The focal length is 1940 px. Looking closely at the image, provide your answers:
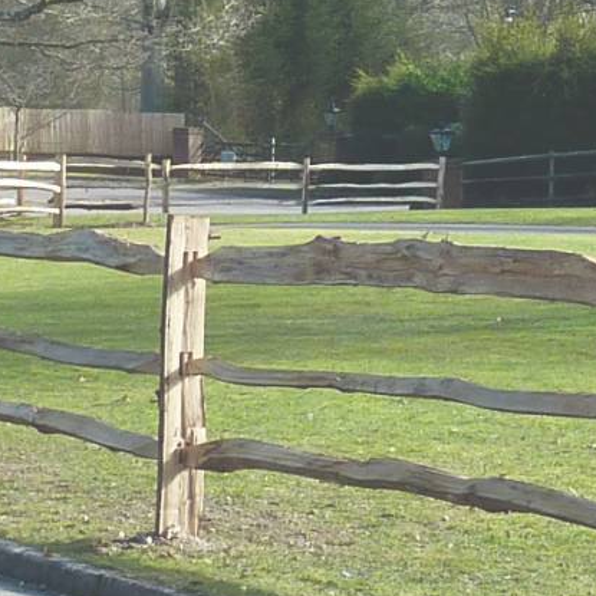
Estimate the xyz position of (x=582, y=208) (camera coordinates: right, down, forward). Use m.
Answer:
(5.93, -1.86, 40.26)

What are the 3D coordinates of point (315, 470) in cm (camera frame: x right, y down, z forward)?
(7, 74, 827)

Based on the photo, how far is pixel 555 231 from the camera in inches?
1267

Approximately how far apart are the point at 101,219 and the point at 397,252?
3021cm

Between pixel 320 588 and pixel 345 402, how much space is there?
634 centimetres

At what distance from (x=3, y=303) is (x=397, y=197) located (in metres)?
25.9

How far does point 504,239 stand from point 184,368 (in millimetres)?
21180

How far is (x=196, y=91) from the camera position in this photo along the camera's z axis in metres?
64.6

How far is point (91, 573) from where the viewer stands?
8.45 m

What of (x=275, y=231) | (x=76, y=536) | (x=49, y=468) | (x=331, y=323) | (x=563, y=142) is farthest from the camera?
(x=563, y=142)

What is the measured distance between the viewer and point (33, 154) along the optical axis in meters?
58.3

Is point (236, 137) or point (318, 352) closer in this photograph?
point (318, 352)

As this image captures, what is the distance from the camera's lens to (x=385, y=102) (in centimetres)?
5270

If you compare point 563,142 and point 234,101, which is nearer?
point 563,142

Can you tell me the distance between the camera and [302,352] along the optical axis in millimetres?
17129

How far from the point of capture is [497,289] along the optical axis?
752 cm

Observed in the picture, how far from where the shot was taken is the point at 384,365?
52.3 ft

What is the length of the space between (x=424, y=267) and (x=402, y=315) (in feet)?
41.2

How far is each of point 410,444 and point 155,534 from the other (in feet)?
10.1

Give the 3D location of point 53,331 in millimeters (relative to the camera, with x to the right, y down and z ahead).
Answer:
(-2419, 331, 19386)

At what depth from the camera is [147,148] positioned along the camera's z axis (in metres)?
61.5

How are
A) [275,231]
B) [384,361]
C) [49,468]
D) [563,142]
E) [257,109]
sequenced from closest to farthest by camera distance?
[49,468] → [384,361] → [275,231] → [563,142] → [257,109]

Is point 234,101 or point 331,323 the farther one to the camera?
point 234,101
